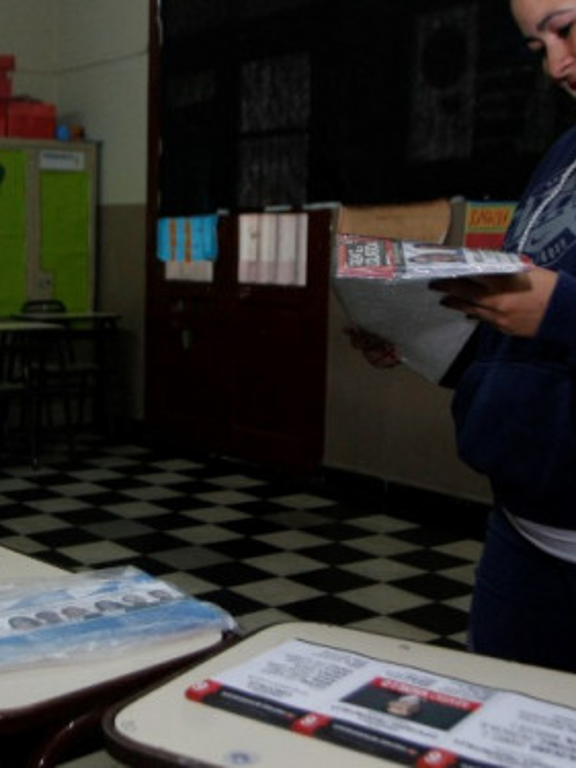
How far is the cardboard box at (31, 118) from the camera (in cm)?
688.7
